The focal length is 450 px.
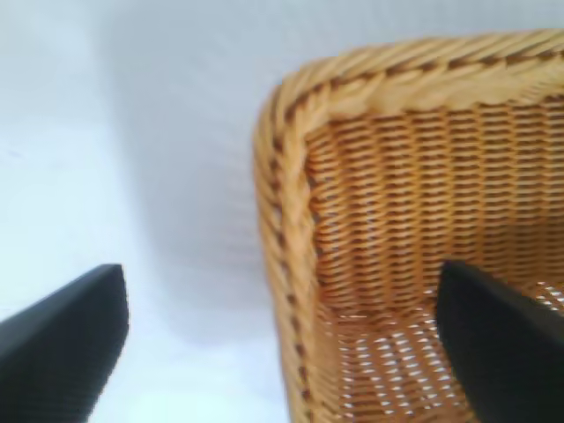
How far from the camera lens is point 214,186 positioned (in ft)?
0.822

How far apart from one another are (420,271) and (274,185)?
0.456ft

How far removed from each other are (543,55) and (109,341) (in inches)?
7.38

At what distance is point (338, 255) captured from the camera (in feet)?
0.835

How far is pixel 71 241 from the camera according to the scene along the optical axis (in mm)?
244

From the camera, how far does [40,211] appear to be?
0.776 ft

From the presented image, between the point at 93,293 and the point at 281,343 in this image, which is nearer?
the point at 93,293

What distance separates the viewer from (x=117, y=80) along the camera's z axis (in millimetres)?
224

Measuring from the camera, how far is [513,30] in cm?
25.6

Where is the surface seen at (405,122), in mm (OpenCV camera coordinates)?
(62, -41, 240)

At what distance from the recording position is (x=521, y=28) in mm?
258

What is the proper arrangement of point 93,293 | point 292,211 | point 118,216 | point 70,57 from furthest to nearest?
1. point 118,216
2. point 70,57
3. point 292,211
4. point 93,293

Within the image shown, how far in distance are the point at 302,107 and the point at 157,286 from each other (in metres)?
0.147

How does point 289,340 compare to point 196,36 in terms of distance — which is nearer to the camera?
point 289,340

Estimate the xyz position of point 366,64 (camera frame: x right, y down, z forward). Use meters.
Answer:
(0.031, -0.053, 0.179)

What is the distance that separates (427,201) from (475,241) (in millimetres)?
43

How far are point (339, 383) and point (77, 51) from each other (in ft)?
0.700

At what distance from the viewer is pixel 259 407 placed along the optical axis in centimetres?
30.0

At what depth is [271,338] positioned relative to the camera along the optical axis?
287 millimetres

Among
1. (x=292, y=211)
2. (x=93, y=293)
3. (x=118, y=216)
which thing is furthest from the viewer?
(x=118, y=216)

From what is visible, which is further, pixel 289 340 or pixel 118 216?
pixel 118 216

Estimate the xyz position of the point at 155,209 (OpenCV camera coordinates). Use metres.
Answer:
(-0.072, 0.005, 0.248)

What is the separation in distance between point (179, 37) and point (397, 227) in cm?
15.3
